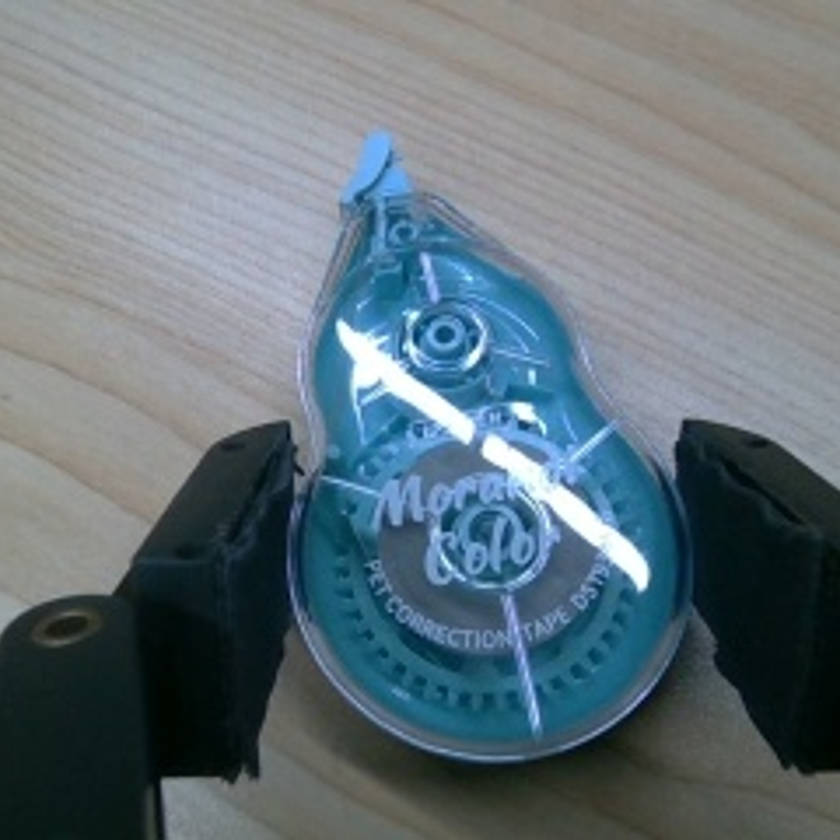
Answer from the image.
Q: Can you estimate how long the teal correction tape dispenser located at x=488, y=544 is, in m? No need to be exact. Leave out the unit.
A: 0.06
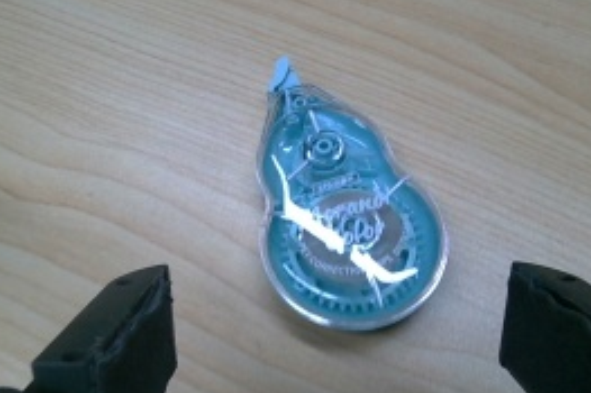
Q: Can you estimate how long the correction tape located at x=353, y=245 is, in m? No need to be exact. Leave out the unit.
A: 0.07
